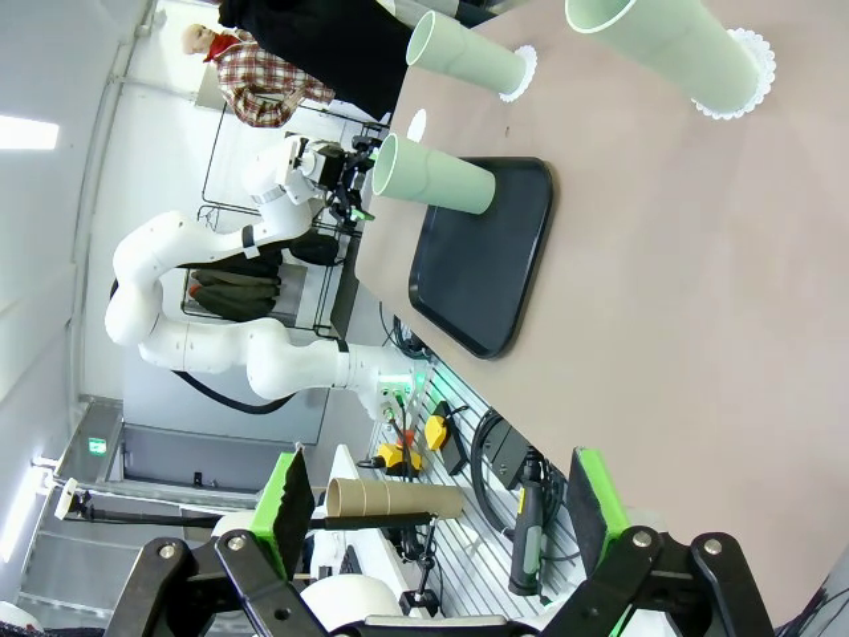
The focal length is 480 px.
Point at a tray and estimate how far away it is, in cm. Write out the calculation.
Position in the image: (475, 259)
Endpoints: (453, 337), (504, 159)
Apparent size = sqrt((504 - 453)**2 + (337 - 159)**2) = 185 px
Real size ~ 26.3 cm
Distance = focal length * real size / apparent size = 480 * 26.3 / 185 = 68.2 cm
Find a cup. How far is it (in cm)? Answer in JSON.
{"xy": [411, 171], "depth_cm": 58.9}
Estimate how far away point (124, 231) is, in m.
3.68
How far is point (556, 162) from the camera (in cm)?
53.7
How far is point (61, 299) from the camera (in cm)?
307.7
